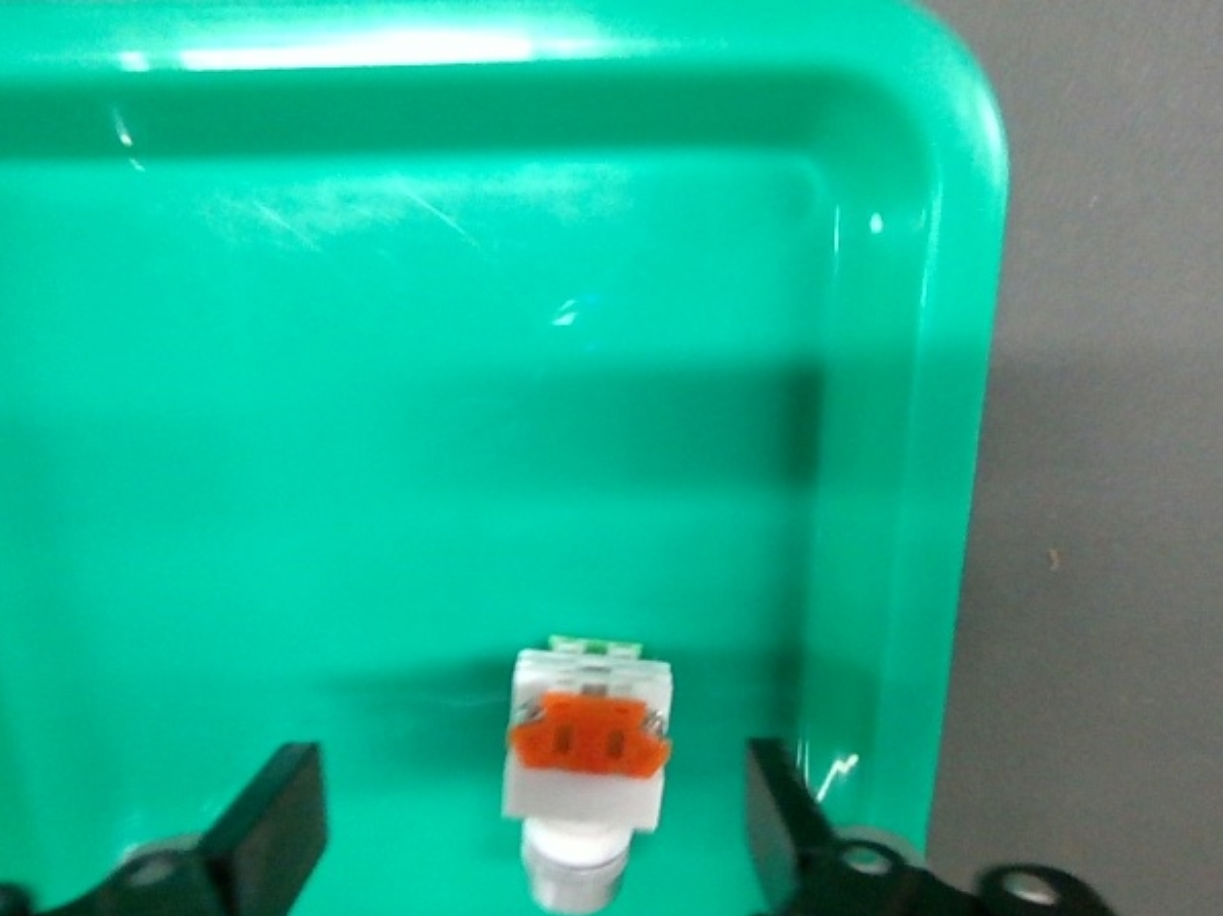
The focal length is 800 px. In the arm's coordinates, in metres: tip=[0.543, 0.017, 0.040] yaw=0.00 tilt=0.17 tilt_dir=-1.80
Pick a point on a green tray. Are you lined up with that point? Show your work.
Green tray: pixel (383, 346)
Spot straight below the gripper: (544, 753)
Error right in the picture ≈ -0.037 m
Error up in the picture ≈ 0.090 m
Picture right, in the arm's axes = (cos(yaw), sin(yaw)) = (cos(0.00), sin(0.00)) = (1.000, 0.000)
Picture up, in the arm's axes = (-sin(yaw), cos(yaw)) = (0.000, 1.000)
Move = error right × picture right + error up × picture up = -0.037 × (1.000, 0.000) + 0.090 × (0.000, 1.000) = (-0.037, 0.090) m
Target = tip + move = (0.543, 0.017) + (-0.037, 0.090) = (0.506, 0.107) m
Distance to move = √((-0.037)² + 0.090²) = 0.097 m
Lined up (within 0.02 m)? 0.097 ≥ 0.02, so no
